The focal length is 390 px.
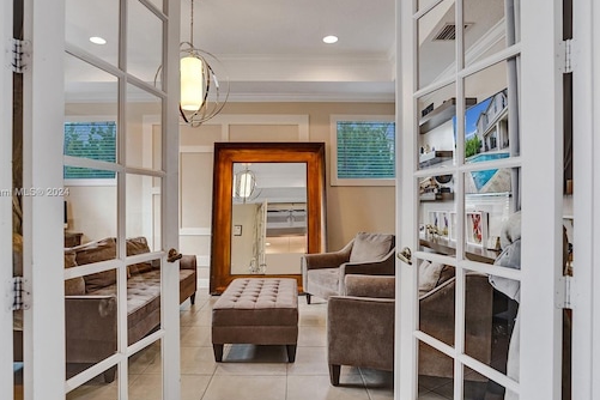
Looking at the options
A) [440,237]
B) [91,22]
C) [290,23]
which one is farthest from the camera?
[290,23]

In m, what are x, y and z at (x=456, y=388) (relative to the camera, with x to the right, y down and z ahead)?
(0.58, 0.70, 1.46)

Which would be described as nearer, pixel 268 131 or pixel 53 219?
pixel 53 219

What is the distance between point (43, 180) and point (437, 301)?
142 centimetres

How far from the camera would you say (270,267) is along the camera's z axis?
199 inches

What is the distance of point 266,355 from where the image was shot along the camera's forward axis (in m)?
3.00

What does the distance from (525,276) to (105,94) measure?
152 centimetres

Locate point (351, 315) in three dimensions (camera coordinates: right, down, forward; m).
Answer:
(0.31, 0.69, 2.35)

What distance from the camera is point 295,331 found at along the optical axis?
112 inches

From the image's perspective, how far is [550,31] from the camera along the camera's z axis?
105 centimetres

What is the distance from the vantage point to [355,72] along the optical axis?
4560mm

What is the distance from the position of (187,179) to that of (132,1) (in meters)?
3.90

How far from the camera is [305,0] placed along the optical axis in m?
3.29

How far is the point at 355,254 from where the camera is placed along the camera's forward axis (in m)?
4.53

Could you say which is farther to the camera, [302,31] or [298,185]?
[298,185]

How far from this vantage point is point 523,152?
3.81 ft

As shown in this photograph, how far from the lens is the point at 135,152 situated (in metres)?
1.54

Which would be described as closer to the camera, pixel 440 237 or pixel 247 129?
pixel 440 237

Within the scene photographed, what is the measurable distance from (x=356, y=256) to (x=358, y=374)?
1.92m

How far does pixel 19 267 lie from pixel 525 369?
1460mm

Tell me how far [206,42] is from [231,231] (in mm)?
2318

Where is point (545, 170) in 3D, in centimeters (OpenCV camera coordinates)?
(68, -8, 108)

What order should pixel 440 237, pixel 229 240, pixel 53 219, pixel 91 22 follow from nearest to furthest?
pixel 53 219 → pixel 91 22 → pixel 440 237 → pixel 229 240
